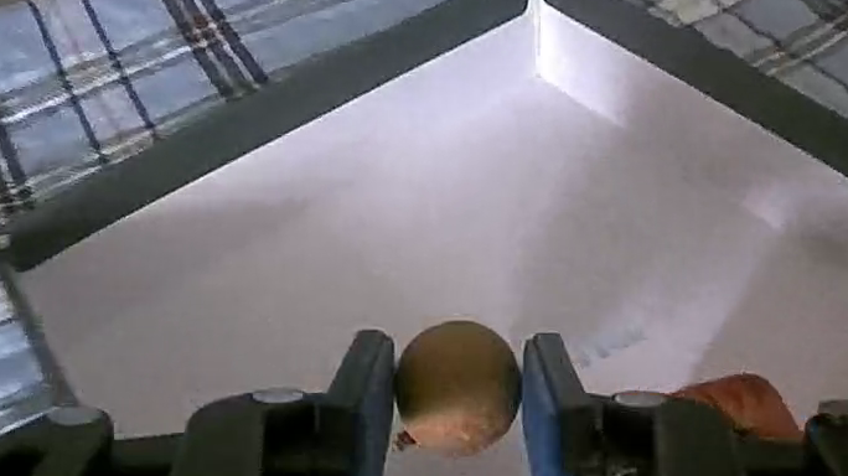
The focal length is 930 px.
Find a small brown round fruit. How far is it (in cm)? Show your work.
Location: (459, 388)
Edge pixels: (458, 320), (458, 454)
Span in pixels = 454 - 320 = 134 px
Real span: about 2.0 cm
Distance from the camera = focal length * real span / span in pixels = 930 * 2.0 / 134 = 13.9 cm
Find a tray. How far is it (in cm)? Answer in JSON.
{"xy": [262, 107], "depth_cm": 23.3}
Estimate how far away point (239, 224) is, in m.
0.23
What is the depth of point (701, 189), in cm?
24.7
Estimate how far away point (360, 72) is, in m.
0.25
